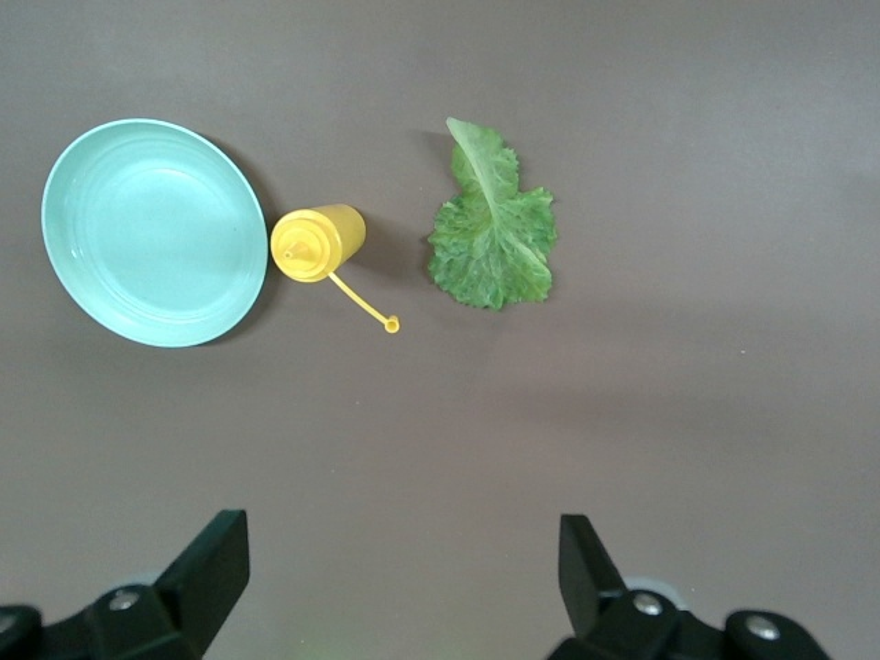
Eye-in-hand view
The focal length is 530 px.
How far left or right of the fingertips is the leaf?
[a] right 57 mm [b] left 57 mm

[a]

Should the gripper go up or down in the onboard camera view so it's aimed squarely at the leaf?
[a] up [b] down

[a]

Need depth of the leaf from the camera.
[a] 467 mm [b] 222 mm

[a]

